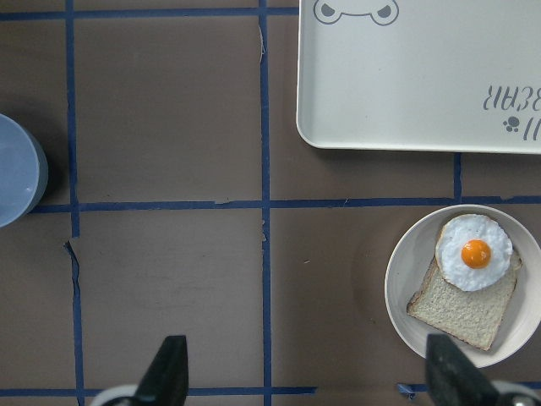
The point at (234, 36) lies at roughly 19.1 in from the camera.
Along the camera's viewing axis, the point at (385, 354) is 19.6 in out.
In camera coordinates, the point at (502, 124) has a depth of 19.1 in.
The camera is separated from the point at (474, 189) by 19.3 in.
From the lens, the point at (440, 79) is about 19.1 in away.
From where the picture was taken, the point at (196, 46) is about 19.1 in away.
